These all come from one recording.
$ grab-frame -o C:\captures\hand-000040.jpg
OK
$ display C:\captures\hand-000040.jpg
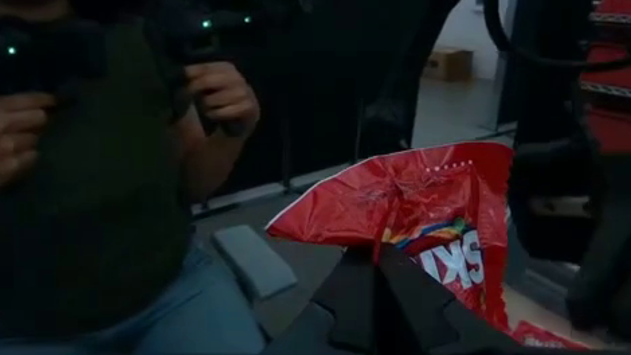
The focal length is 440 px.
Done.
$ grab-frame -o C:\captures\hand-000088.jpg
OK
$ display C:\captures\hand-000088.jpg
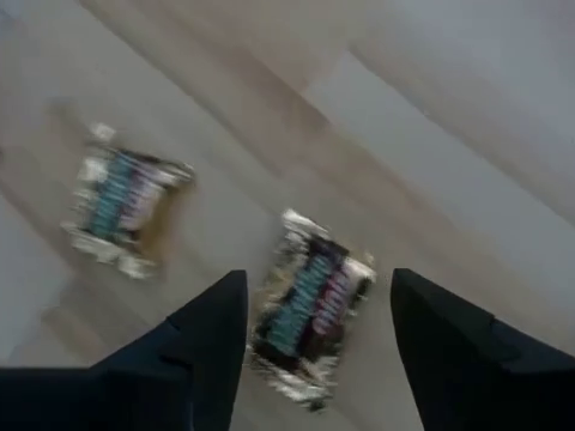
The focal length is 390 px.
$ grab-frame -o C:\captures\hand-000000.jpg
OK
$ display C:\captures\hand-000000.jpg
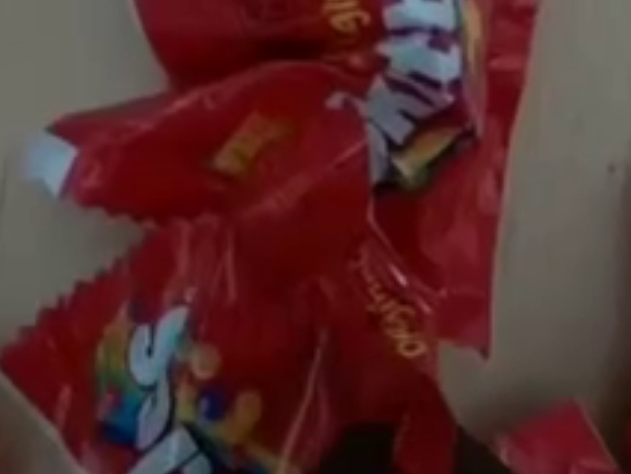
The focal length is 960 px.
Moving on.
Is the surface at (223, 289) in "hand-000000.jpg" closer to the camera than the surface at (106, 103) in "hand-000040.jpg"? Yes.
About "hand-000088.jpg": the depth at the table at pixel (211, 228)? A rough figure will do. Approximately 13 centimetres.
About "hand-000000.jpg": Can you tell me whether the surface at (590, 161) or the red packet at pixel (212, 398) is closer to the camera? The red packet at pixel (212, 398).
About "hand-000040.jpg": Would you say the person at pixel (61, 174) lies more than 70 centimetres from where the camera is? No.
